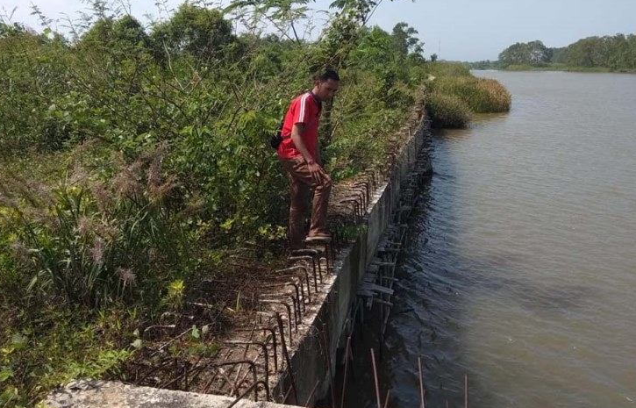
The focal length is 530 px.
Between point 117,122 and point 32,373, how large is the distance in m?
2.70

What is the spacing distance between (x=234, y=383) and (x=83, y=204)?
70.3 inches

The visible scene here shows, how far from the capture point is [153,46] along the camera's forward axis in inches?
256

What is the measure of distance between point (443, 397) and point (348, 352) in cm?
119

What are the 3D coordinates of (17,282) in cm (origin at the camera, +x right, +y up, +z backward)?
(-204, -54, -358)

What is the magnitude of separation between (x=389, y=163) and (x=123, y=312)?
6213 mm

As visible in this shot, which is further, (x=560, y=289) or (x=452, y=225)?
(x=452, y=225)

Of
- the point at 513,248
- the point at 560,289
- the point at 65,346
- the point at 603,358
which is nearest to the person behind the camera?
the point at 65,346

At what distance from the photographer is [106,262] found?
351cm

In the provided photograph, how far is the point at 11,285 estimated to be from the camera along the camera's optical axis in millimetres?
3569

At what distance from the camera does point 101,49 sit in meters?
5.39

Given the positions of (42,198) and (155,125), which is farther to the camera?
(155,125)

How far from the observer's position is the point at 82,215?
12.1 ft

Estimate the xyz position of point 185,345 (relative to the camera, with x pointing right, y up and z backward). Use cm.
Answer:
(-84, -89, -334)

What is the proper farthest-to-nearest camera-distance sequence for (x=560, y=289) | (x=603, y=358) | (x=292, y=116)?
(x=560, y=289) > (x=603, y=358) > (x=292, y=116)

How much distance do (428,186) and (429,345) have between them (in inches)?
325

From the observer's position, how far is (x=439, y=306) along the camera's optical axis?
286 inches

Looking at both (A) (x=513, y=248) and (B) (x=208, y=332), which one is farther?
(A) (x=513, y=248)

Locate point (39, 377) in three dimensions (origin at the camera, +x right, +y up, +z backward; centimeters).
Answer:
(-150, -94, -284)

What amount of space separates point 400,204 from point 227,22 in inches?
222

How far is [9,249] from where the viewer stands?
362 centimetres

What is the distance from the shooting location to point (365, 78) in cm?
1298

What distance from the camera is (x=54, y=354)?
3.07m
